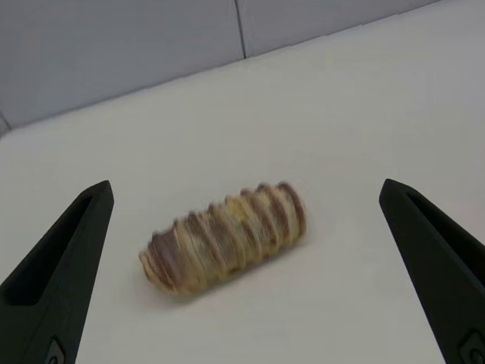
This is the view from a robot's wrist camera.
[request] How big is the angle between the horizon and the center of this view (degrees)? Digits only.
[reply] 43
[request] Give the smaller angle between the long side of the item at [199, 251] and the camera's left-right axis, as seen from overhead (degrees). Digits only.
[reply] 26
